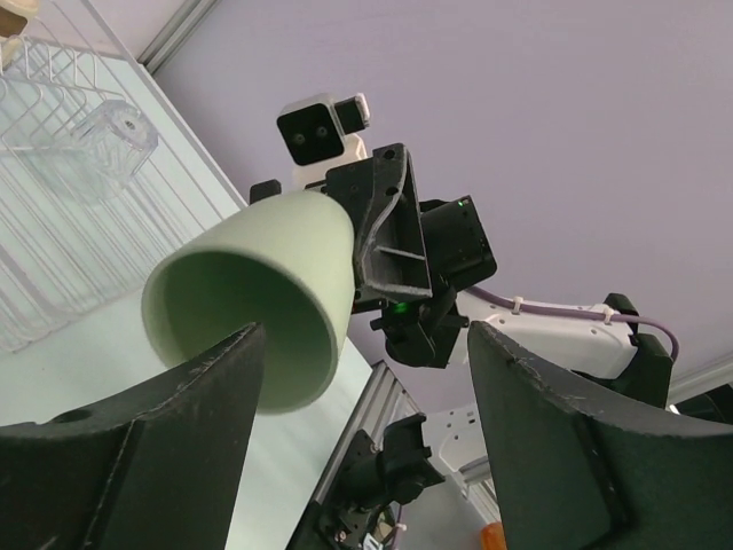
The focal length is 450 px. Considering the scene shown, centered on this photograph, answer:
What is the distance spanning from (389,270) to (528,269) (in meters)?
0.611

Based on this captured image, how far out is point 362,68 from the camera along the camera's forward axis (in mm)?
765

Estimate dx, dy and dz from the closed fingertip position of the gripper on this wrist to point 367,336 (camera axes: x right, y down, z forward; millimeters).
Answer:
(-5, 99, 755)

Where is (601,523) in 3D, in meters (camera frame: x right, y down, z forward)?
(0.035, 0.037, 0.068)

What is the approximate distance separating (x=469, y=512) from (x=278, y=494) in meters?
0.499

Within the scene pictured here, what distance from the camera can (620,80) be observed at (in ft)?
2.254

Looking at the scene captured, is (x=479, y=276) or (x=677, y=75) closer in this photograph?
(x=479, y=276)

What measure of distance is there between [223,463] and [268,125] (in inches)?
31.85

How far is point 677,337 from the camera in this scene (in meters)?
0.778

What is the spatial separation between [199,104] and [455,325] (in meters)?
0.709

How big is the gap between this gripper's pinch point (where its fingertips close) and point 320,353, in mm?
43

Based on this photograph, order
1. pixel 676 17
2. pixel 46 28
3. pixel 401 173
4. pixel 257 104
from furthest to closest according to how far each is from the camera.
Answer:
pixel 257 104, pixel 676 17, pixel 46 28, pixel 401 173

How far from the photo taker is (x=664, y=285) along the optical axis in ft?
2.488

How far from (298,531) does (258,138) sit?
65.9 centimetres

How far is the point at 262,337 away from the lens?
0.486 feet

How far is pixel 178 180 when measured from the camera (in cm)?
69.2

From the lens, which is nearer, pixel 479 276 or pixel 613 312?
pixel 479 276

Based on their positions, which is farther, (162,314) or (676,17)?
(676,17)

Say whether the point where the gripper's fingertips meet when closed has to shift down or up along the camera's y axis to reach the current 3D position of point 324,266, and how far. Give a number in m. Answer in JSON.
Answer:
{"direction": "up", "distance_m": 0.022}

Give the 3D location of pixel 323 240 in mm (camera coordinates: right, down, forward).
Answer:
(-20, -16, 189)

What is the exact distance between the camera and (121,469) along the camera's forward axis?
65mm

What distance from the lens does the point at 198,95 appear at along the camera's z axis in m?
0.844

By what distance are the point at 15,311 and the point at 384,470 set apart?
1.415 ft

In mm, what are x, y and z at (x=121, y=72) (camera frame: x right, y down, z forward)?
(-412, -341, 734)

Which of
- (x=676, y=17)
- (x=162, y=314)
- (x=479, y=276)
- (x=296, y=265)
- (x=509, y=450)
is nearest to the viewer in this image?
(x=509, y=450)

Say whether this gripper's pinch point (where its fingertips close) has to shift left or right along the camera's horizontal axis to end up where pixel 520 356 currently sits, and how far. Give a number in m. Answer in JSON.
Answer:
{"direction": "right", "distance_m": 0.038}

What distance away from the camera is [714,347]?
77.0cm
